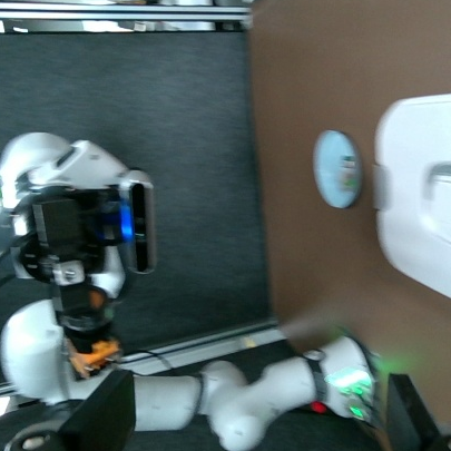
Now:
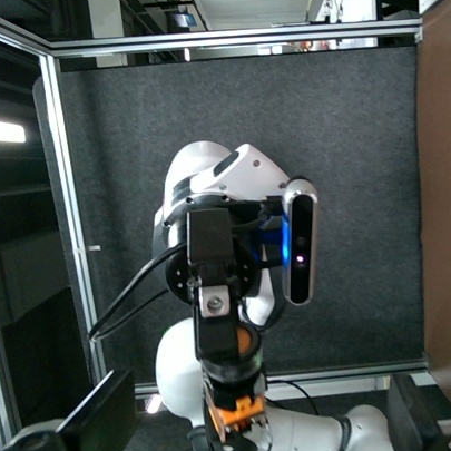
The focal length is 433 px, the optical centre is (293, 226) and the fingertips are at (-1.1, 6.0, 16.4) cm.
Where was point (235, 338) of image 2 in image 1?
[88, 297]
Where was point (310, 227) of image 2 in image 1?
[144, 209]
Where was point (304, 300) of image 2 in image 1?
[145, 268]
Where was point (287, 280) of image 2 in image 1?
[132, 254]
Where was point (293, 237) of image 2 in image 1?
[134, 218]
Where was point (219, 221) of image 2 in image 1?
[67, 209]
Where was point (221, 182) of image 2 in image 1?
[63, 174]
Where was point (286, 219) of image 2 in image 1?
[126, 204]
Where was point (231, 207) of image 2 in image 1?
[75, 197]
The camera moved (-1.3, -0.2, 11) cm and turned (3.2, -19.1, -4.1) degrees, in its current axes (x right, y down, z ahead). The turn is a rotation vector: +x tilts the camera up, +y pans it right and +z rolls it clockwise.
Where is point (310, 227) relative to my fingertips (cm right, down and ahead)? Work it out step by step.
Match in image 1: (144, 209)
Lens distortion: small
With the camera's turn undone = (144, 209) rotated by (-3.2, 19.1, 4.1) degrees = (294, 229)
Parallax in x = 294 - 310 = -16 px
Pixels from centre = 294 - 293 = 1 px
Depth = (focal length * move right - pixels from centre * move ahead) / parallax = (433 * (-1.3) - 1 * 11) / (-16) = (-562.9 - 11) / (-16) = -573.9 / (-16) = 35.9 cm
Right of the camera = (x - centre x) * depth / focal length = (310 - 293) * 35.9 / 433 = 1.4 cm
Down from the camera = (y - centre y) * depth / focal length = (227 - 226) * 35.9 / 433 = 0.1 cm
Offset = (right, down, depth) - fingertips = (1.4, 0.1, 35.9) - (-1.1, 6.0, 16.4) = (2.5, -5.9, 19.5) cm
Between the fingers? no
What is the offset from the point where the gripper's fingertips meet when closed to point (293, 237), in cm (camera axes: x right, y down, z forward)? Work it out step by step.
Match in image 1: (134, 218)
Lens distortion: small, but the shift is too small to rely on once the turn is undone
Estimated depth: about 35.5 cm
Right of the camera = (x - centre x) * depth / focal length = (293 - 293) * 35.5 / 433 = 0.0 cm
Down from the camera = (y - centre y) * depth / focal length = (237 - 226) * 35.5 / 433 = 0.9 cm
Offset = (right, down, depth) - fingertips = (0.0, 0.9, 35.5) - (-1.1, 6.0, 16.4) = (1.1, -5.1, 19.1) cm
Between the fingers? no
